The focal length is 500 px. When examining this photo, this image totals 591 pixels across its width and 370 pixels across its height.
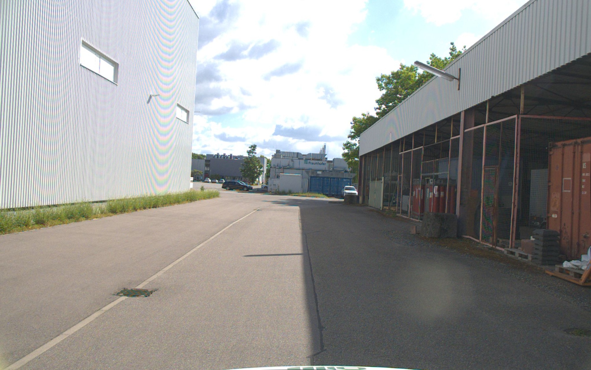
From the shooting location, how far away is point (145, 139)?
2960cm

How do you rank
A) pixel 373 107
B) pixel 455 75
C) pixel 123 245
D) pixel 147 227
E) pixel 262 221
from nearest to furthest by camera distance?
pixel 123 245
pixel 147 227
pixel 455 75
pixel 262 221
pixel 373 107

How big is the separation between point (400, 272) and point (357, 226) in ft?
33.2

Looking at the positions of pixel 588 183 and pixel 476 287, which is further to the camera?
pixel 588 183

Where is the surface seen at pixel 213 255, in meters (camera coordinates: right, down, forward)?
(-1.90, 1.52, 10.86)

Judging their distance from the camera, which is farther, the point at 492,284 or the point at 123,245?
the point at 123,245

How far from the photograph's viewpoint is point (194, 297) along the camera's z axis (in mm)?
6932

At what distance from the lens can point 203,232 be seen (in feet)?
49.9

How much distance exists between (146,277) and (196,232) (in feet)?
22.8

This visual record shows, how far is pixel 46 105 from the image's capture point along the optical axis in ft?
58.6

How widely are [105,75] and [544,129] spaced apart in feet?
76.2

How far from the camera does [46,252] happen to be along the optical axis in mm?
9727

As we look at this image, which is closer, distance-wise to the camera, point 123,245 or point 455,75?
point 123,245

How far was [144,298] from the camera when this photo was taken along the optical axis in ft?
22.5

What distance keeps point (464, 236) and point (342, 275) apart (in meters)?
8.18

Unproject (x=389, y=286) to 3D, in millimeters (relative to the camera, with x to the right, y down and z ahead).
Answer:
(1393, 1553, 7765)

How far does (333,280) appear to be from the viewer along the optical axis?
8.18 meters

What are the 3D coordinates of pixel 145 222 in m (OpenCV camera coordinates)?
(-5.28, 1.32, 16.89)

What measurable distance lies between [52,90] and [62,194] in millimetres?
3832

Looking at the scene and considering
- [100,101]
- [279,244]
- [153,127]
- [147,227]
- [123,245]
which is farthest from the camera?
[153,127]

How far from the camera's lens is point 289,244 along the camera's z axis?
12.8 meters

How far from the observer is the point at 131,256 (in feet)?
33.1

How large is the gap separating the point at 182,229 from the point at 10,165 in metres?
5.79
